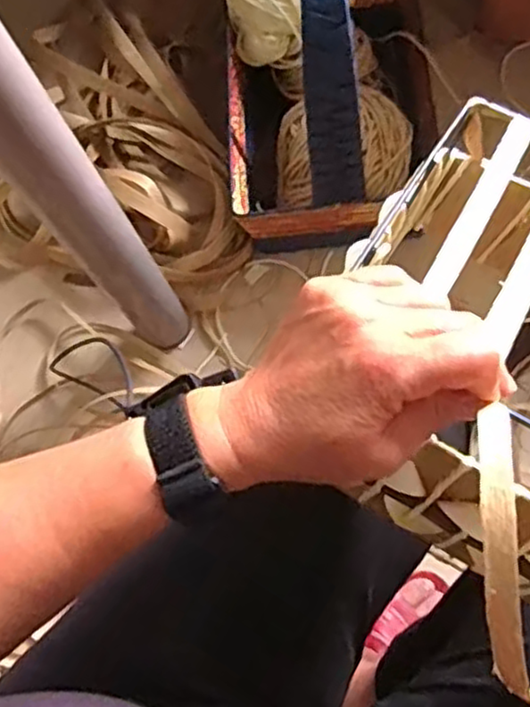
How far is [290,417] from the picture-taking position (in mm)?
303

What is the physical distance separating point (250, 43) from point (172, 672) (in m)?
0.82

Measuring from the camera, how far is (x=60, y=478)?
320mm

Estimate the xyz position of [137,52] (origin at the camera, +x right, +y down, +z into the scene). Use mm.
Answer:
(-200, -479, 1107)

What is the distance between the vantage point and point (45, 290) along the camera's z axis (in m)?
1.06

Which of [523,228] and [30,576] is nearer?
[30,576]

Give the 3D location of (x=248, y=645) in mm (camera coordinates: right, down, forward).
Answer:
(-9, 185, 456)

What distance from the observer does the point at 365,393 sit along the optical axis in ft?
0.93

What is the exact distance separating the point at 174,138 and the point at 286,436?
83.6 cm

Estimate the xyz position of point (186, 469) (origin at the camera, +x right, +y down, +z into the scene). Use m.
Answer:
(-0.034, 0.050, 0.312)

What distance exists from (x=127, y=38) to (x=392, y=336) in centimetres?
99.3

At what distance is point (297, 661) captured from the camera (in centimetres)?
46.3

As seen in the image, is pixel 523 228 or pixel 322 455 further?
pixel 523 228

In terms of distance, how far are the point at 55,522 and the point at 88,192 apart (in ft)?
1.45

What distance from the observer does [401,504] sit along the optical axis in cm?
41.4

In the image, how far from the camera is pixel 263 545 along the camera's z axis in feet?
1.54

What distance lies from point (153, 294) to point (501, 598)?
671 mm

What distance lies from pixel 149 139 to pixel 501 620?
923mm

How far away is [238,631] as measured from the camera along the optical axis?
18.08 inches

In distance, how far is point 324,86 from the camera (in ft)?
2.15

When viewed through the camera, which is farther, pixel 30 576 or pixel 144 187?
pixel 144 187
